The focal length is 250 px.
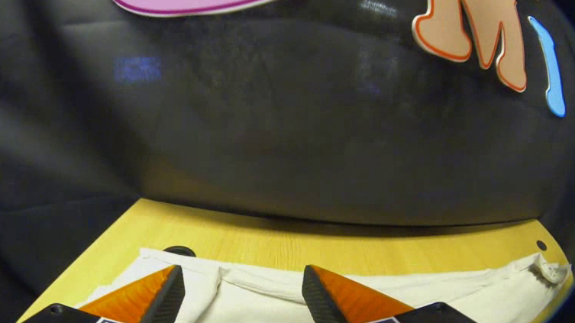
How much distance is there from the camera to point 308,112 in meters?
0.262

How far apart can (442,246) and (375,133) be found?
0.983 feet

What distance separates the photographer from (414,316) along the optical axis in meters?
0.073

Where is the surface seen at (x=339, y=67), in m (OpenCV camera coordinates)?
(0.055, -0.106, 0.227)

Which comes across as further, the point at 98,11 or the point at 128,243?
the point at 128,243

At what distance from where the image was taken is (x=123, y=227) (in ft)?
1.088

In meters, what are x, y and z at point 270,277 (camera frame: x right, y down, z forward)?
(-0.016, 0.169, 0.281)

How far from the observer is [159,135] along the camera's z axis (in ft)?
0.947

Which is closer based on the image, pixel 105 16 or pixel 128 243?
pixel 105 16

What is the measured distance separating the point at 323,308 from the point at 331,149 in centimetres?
21.2

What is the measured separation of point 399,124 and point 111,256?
17.20 inches

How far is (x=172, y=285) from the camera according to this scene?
110 mm

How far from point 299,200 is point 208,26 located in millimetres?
276

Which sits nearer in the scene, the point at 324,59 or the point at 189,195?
the point at 324,59

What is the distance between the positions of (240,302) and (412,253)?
0.957 ft

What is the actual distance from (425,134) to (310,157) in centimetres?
15.1

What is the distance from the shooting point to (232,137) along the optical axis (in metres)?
0.287

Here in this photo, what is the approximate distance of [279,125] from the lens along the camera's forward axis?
273 millimetres

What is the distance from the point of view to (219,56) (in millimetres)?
225

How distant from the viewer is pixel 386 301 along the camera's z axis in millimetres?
99

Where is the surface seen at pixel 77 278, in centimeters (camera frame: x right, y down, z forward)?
(-27.7, 18.6, 20.3)
